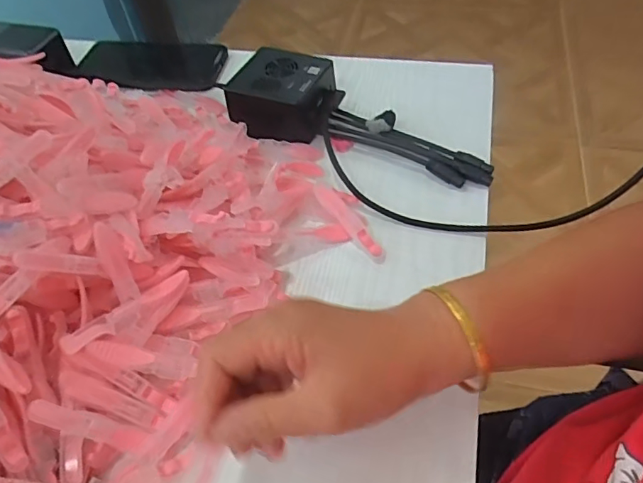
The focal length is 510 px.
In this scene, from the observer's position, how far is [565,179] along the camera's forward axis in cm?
153.4

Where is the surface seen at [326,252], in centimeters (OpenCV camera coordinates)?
(0.3, 0.8, 38.0)

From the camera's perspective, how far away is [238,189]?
382mm

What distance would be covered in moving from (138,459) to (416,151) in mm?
304

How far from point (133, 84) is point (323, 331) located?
403 millimetres

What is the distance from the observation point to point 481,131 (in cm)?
57.0

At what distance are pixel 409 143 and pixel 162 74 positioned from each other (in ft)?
0.908

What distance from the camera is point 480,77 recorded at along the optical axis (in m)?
0.531

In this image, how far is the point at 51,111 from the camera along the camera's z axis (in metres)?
0.386

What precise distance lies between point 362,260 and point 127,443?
0.191m

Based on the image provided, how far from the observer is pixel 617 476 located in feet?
0.873

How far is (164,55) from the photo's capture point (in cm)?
56.7

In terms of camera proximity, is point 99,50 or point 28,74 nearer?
point 28,74

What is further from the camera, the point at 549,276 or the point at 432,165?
the point at 432,165

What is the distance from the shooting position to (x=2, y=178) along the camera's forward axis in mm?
307

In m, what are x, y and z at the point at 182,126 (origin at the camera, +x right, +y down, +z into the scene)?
(-0.125, -0.104, 0.463)

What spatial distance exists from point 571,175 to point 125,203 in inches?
59.28

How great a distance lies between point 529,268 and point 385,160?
0.596ft

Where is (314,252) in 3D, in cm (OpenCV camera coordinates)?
(-0.6, 0.8, 38.1)

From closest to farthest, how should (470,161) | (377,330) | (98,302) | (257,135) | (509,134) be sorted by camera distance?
1. (377,330)
2. (98,302)
3. (470,161)
4. (257,135)
5. (509,134)

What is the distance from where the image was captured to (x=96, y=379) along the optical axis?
0.291 m

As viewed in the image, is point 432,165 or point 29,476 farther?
point 432,165

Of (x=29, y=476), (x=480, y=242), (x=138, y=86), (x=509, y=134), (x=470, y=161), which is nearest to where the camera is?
(x=29, y=476)
